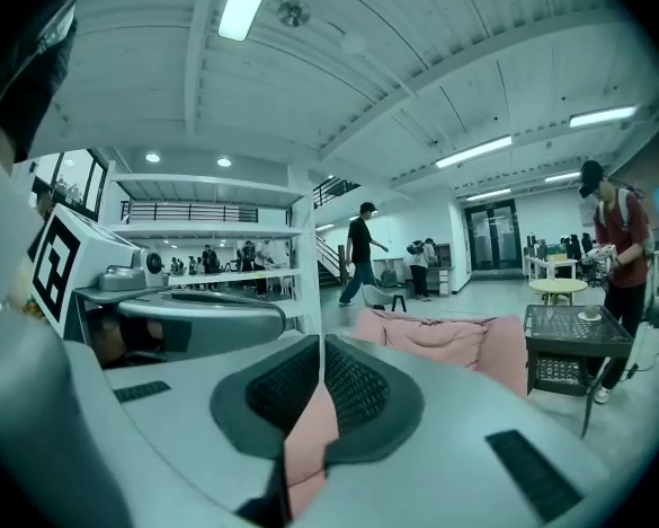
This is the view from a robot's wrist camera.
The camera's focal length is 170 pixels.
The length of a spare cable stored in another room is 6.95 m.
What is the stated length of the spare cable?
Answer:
The stated length of the spare cable is 6.95 m.
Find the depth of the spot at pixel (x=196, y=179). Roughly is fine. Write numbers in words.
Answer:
four feet
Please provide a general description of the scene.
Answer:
The photo shows a wide, fisheye view of a bright indoor space with a white ceiling and several long lights. Pale equipment with dark mesh parts and a piece of pink fabric fill the foreground, with white shelving behind them. Several people are standing or walking further back in the room.
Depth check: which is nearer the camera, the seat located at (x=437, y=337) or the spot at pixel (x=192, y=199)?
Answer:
the seat located at (x=437, y=337)
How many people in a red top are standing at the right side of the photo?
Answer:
There is one person in a red top at the right side.
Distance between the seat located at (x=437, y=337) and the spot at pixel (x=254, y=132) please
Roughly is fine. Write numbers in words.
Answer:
ten feet
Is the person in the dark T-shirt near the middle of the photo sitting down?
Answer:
No, the person is walking.
